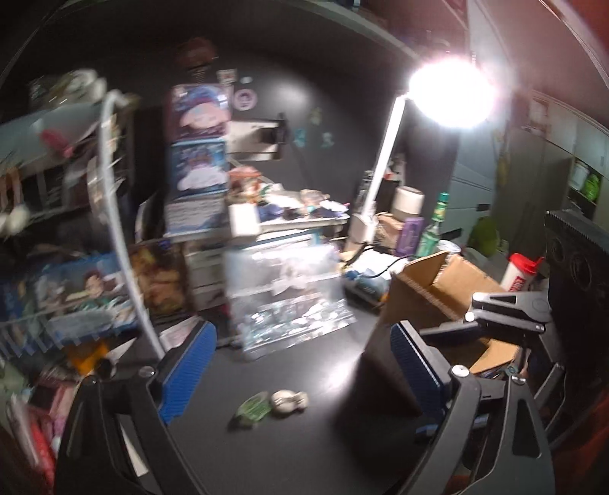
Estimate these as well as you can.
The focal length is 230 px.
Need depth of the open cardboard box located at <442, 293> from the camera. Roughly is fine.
36 centimeters
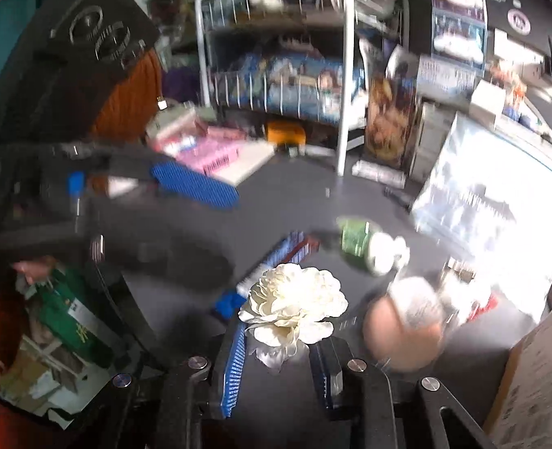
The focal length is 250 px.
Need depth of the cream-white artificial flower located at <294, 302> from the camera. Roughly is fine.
10 centimeters
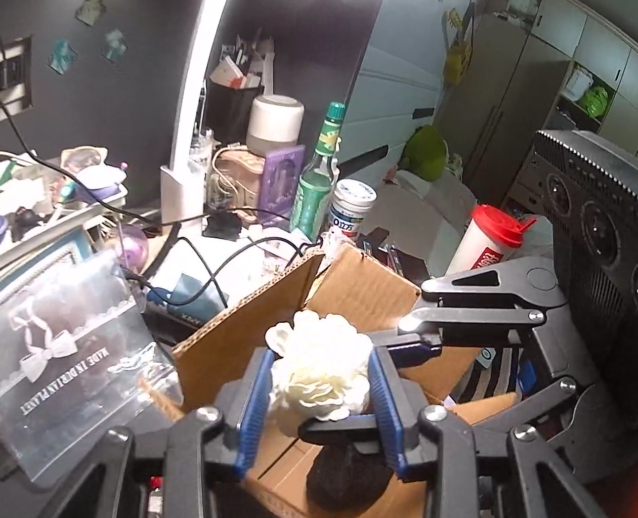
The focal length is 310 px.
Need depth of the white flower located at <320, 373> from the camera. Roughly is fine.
11 centimeters
